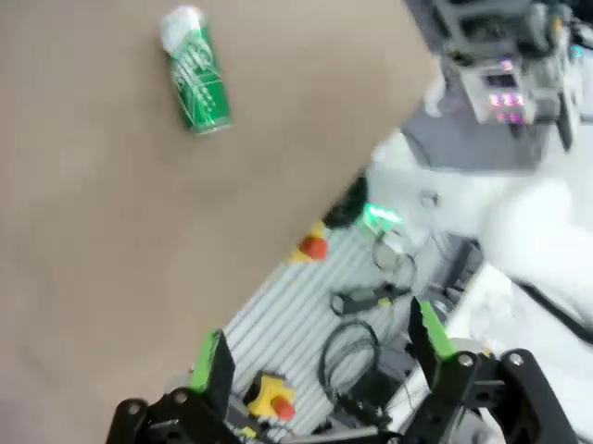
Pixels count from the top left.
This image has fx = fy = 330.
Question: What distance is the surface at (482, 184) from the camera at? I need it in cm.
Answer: 51.8

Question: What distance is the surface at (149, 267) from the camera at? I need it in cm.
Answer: 36.3

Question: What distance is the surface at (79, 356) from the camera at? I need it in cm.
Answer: 32.8

